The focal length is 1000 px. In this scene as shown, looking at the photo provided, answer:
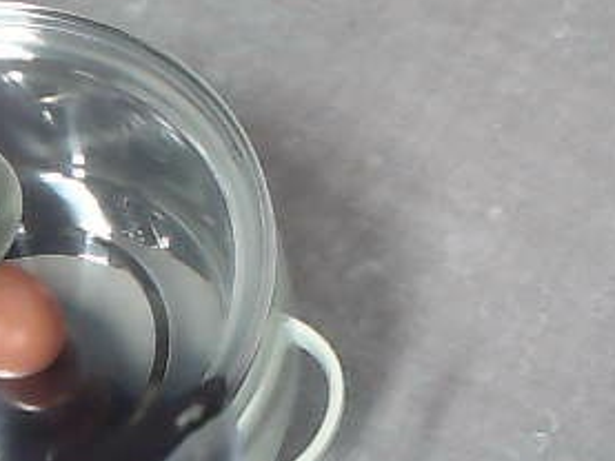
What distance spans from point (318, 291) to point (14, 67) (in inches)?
7.21

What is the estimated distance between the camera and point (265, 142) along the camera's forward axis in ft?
1.882

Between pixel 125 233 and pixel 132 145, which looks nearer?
pixel 132 145

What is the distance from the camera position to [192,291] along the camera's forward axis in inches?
19.63

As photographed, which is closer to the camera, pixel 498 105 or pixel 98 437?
pixel 98 437

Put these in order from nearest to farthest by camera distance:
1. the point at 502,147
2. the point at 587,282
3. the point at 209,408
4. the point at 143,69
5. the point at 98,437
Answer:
the point at 209,408 → the point at 143,69 → the point at 98,437 → the point at 587,282 → the point at 502,147

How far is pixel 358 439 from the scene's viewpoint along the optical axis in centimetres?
49.0

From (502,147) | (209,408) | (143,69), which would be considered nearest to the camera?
(209,408)

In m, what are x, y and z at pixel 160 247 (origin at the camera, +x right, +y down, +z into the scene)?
(-0.069, 0.008, 0.498)

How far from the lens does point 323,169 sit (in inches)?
22.23

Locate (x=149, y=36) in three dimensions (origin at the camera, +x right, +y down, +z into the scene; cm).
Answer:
(-9.1, -11.5, 61.1)

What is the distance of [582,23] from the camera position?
611 mm

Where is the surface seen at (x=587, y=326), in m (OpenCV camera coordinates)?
(0.146, 0.051, 0.513)

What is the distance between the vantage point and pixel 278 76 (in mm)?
596

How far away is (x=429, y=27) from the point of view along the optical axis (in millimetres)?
612

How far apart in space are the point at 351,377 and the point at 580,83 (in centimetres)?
23.3

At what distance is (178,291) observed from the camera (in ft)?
1.652

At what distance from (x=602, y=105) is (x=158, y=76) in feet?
0.926

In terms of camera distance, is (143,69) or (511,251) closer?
(143,69)

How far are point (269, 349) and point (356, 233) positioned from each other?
6.79 inches

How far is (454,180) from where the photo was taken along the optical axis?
559 millimetres

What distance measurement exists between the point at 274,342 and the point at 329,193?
187 millimetres

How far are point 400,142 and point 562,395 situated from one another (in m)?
0.172
